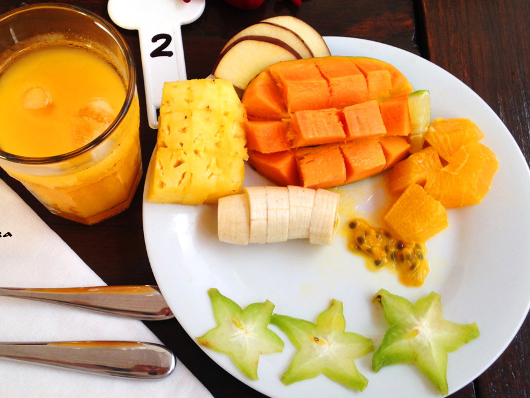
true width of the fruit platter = 226 mm
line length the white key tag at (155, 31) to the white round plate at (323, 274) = 183 mm
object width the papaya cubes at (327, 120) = 72 mm
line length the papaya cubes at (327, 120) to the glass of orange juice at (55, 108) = 145 mm
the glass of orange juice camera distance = 271 mm
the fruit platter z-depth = 290 mm
